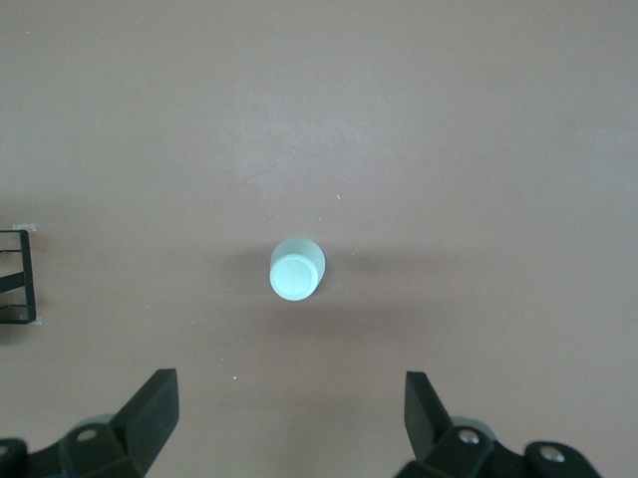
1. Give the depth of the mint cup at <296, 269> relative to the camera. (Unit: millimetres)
Approximately 451 mm.
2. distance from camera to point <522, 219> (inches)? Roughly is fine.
Approximately 21 in.
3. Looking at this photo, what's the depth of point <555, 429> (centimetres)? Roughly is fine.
Approximately 57 cm.
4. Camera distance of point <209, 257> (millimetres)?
Approximately 533 mm.
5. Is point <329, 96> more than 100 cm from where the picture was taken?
No.
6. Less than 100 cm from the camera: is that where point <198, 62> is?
Yes.
